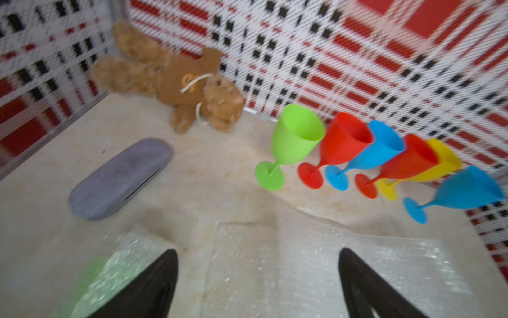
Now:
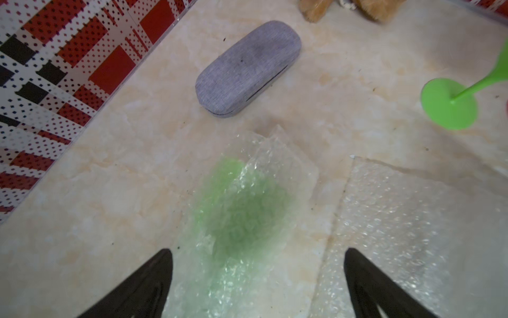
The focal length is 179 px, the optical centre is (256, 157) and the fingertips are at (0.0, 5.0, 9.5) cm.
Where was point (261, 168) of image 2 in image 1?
[123, 259]
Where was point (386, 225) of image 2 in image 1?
[240, 267]
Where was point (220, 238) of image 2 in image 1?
out of view
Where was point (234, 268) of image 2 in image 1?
out of view
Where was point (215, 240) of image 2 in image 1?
out of view
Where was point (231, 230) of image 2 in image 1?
out of view
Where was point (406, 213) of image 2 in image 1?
[250, 253]
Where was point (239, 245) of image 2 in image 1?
out of view
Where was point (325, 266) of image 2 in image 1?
out of view
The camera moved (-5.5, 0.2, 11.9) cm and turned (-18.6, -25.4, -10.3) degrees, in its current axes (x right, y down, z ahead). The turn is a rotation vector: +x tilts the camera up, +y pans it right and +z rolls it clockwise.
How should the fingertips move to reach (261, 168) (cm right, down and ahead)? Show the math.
Same point in image 1: (123, 259)
Lens distortion: small
Without the rotation = (123, 259) rotated by (18.6, 25.4, 10.3) degrees = (220, 168)
Shift in x = 220 - 261 = -41 px
Pixels from centre = 220 - 256 = -36 px
Depth = (focal length * move right - pixels from centre * move ahead) / shift = (179 * (-5.5) - (-36) * 11.9) / (-41) = (-984.5 - (-428.4)) / (-41) = -556.1 / (-41) = 13.6 cm
Right of the camera = (x - centre x) * depth / focal length = (261 - 256) * 13.6 / 179 = 0.4 cm
Down from the camera = (y - centre y) * depth / focal length = (168 - 157) * 13.6 / 179 = 0.8 cm
From the fingertips = (right, down, depth) - fingertips = (0.4, 0.8, 13.6) - (0.0, 5.0, 9.5) = (0.4, -4.2, 4.1) cm
Between the fingers? no
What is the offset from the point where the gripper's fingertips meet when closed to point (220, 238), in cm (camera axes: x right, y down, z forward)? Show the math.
Same point in image 1: out of view, so can't triangulate
Estimated depth ~ 12.8 cm
Right of the camera ~ -2.6 cm
Down from the camera ~ 5.5 cm
From the fingertips = (right, down, depth) - fingertips = (-2.6, 5.5, 12.8) - (0.0, 5.0, 9.5) = (-2.6, 0.5, 3.3) cm
Between the fingers? no
